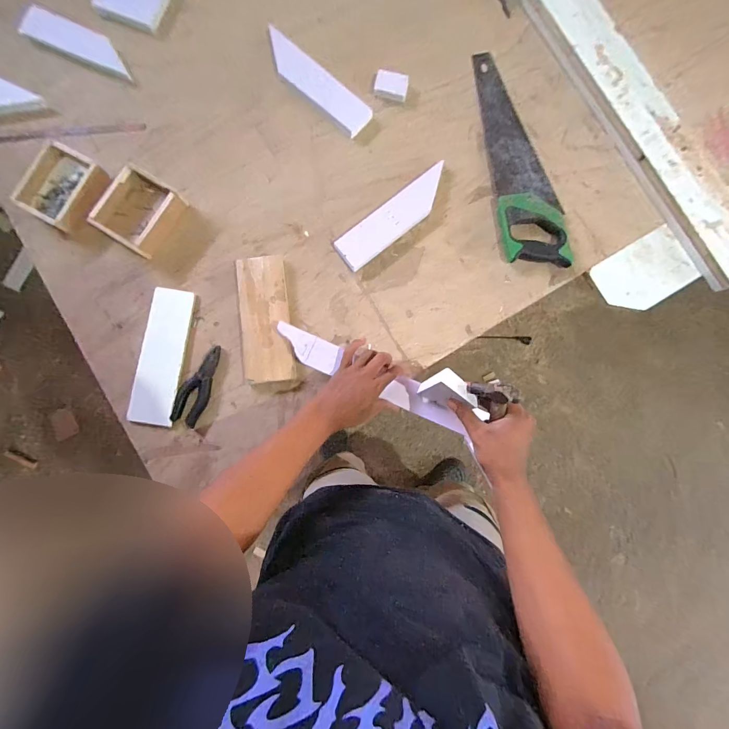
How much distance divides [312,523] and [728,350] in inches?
71.56

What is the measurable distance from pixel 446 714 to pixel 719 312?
6.088 ft

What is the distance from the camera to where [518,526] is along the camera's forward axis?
0.43 m

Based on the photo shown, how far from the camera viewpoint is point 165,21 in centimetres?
65.8

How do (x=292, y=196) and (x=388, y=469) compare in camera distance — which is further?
(x=388, y=469)

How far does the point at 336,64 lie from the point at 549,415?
1.30 m

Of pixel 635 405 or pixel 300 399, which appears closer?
pixel 300 399

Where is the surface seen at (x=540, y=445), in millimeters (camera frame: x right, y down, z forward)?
(678, 310, 1385)

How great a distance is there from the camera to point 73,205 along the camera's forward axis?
615mm

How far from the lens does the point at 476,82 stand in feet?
2.28

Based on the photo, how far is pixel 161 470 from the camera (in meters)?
0.62

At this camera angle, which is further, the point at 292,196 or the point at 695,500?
the point at 695,500

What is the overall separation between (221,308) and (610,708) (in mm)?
716

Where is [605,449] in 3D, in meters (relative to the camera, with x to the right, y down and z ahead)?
(0.934, 0.328, 1.392)

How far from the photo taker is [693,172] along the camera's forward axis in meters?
0.66

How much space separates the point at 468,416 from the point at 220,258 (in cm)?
50.9

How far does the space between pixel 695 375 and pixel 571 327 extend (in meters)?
0.54

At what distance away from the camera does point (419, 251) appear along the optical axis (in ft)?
2.19

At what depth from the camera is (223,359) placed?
63.6cm

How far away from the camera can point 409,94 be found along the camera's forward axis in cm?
68.5

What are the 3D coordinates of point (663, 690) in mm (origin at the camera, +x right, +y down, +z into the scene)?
(1043, 1136, 1254)
